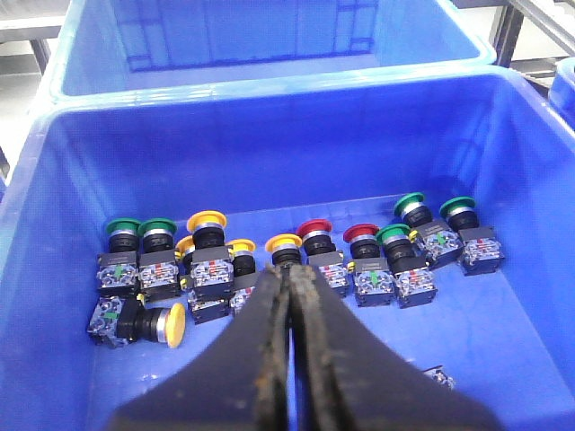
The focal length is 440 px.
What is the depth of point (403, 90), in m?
0.408
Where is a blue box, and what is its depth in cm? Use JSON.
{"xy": [127, 48], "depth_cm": 65.7}
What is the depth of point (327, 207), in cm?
50.3
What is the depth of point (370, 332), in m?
0.078
